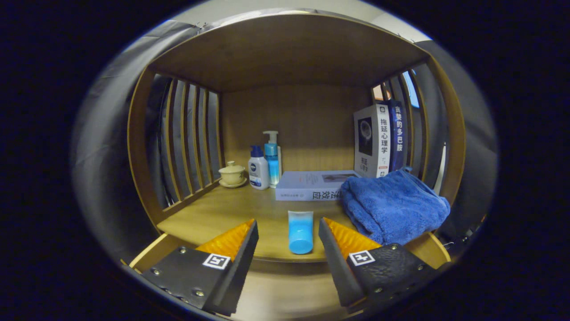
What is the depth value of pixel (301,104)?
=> 44.0 centimeters
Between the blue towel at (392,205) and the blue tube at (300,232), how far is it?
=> 13.2 centimeters
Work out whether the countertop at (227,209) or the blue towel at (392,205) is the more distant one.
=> the countertop
